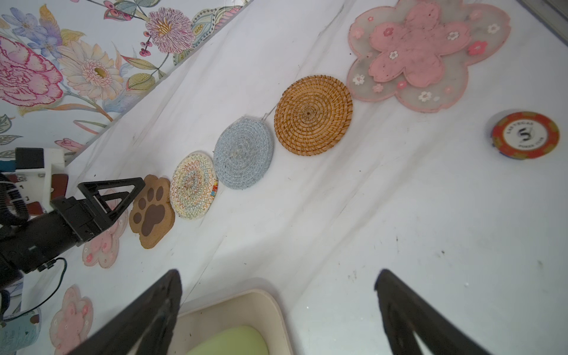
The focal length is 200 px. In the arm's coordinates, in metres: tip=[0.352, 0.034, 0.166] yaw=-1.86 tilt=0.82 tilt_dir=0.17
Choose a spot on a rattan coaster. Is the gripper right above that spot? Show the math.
Rattan coaster: at (314, 110)
Spot straight below the gripper: (331, 245)
Gap right in the picture ~ -0.009 m
Gap up in the picture ~ 0.161 m
Picture right, in the arm's axes = (cos(yaw), sin(yaw)) = (cos(-1.86), sin(-1.86)) = (-0.285, -0.958)
Picture up, in the arm's axes = (-sin(yaw), cos(yaw)) = (0.958, -0.285)
Move = gap right * picture right + gap up * picture up = -0.009 * (-0.285, -0.958) + 0.161 * (0.958, -0.285) = (0.157, -0.037) m
New position = tip + move = (0.352, 0.034) + (0.157, -0.037) = (0.509, -0.003) m
Distance to move = sqrt(0.157**2 + (-0.037)**2) = 0.161 m
Lined up (within 0.02 m)? 0.161 >= 0.02, so no
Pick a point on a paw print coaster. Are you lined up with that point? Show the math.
Paw print coaster: at (152, 216)
Spot straight below the gripper: (331, 245)
Gap right in the picture ~ -0.316 m
Gap up in the picture ~ 0.036 m
Picture right, in the arm's axes = (cos(yaw), sin(yaw)) = (cos(-1.86), sin(-1.86)) = (-0.285, -0.958)
Picture up, in the arm's axes = (-sin(yaw), cos(yaw)) = (0.958, -0.285)
Move = gap right * picture right + gap up * picture up = -0.316 * (-0.285, -0.958) + 0.036 * (0.958, -0.285) = (0.125, 0.292) m
New position = tip + move = (0.352, 0.034) + (0.125, 0.292) = (0.477, 0.326) m
Distance to move = sqrt(0.125**2 + 0.292**2) = 0.318 m
Lined up (within 0.02 m)? 0.318 >= 0.02, so no
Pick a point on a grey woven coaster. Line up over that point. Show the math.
Grey woven coaster: at (245, 144)
Spot straight below the gripper: (331, 245)
Gap right in the picture ~ -0.118 m
Gap up in the picture ~ 0.133 m
Picture right, in the arm's axes = (cos(yaw), sin(yaw)) = (cos(-1.86), sin(-1.86)) = (-0.285, -0.958)
Picture up, in the arm's axes = (-sin(yaw), cos(yaw)) = (0.958, -0.285)
Move = gap right * picture right + gap up * picture up = -0.118 * (-0.285, -0.958) + 0.133 * (0.958, -0.285) = (0.161, 0.075) m
New position = tip + move = (0.352, 0.034) + (0.161, 0.075) = (0.513, 0.109) m
Distance to move = sqrt(0.161**2 + 0.075**2) = 0.178 m
Lined up before moving (within 0.02 m)? 0.178 >= 0.02, so no
